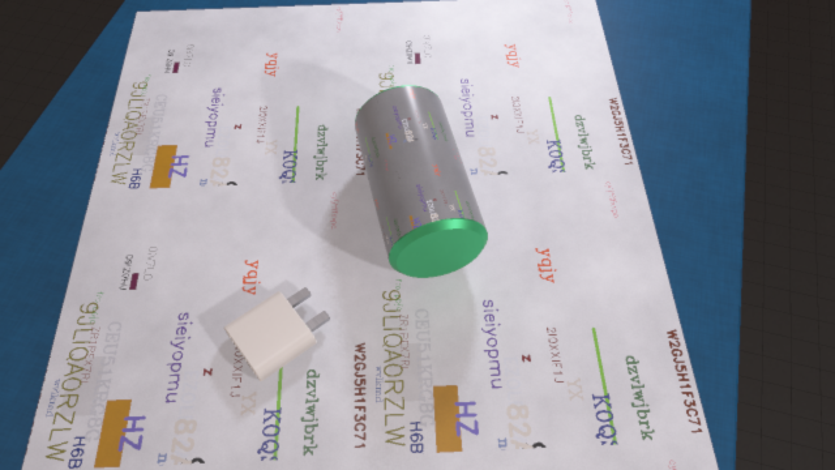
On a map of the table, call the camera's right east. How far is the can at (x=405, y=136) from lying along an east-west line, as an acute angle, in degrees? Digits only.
76
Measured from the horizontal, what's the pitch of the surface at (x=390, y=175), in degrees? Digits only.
39
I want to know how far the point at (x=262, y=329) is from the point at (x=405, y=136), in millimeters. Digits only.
154
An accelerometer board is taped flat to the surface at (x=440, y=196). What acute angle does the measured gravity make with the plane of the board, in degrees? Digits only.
81
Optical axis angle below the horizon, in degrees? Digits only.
58
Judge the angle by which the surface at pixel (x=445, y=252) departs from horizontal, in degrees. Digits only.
90
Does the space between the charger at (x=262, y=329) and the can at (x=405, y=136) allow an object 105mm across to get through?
No
